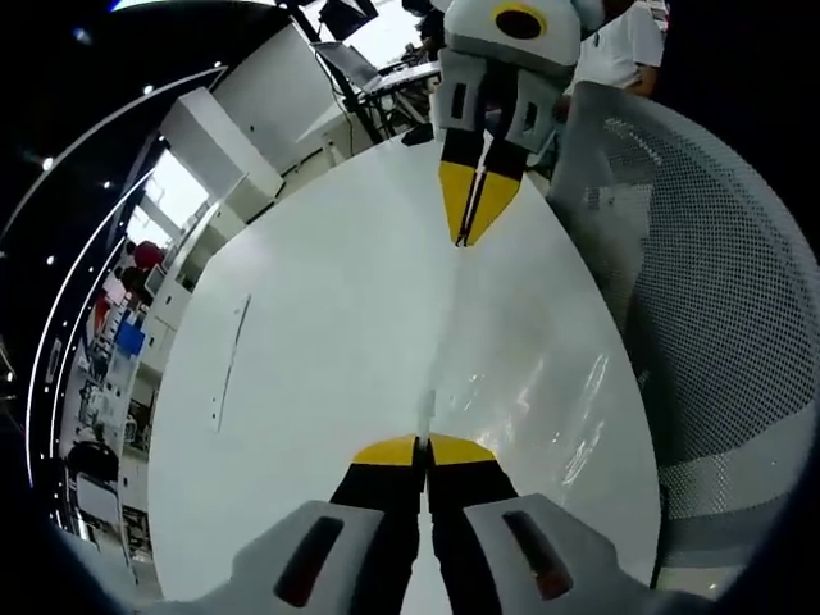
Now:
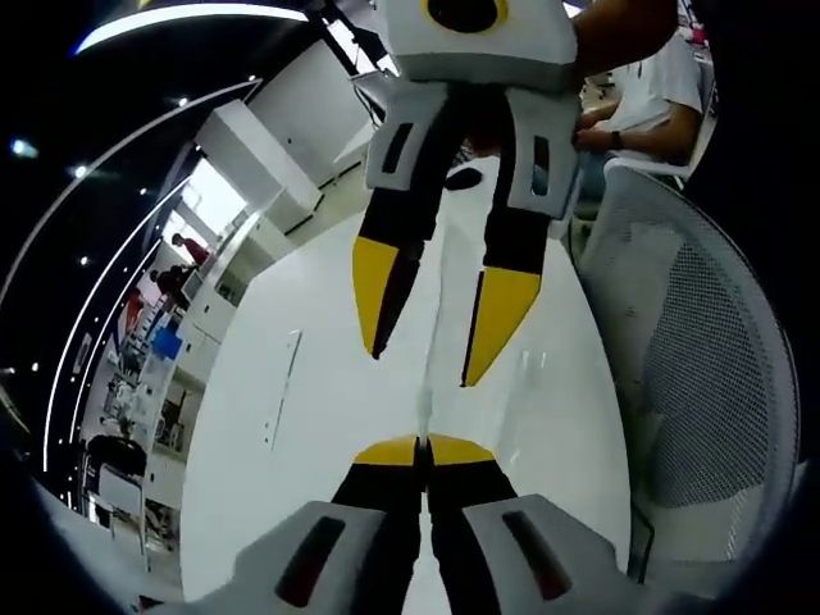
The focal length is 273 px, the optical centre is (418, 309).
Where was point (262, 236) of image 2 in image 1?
[222, 224]
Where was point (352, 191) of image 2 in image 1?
[314, 176]
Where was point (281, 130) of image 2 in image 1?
[244, 117]
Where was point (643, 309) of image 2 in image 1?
[629, 220]
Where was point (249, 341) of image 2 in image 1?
[201, 318]
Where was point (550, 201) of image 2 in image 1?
moved
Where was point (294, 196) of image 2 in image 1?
[255, 183]
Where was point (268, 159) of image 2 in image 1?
[230, 147]
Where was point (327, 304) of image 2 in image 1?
[277, 265]
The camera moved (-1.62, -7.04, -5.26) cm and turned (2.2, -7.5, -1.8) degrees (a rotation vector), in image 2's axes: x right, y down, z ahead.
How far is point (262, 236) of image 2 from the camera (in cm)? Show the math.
Same point in image 1: (222, 224)
Lens distortion: too large to triangulate
Estimated depth ≈ 286.4 cm
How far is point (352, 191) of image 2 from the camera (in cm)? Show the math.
Same point in image 1: (314, 176)
Lens distortion: too large to triangulate
Estimated depth ≈ 364.4 cm
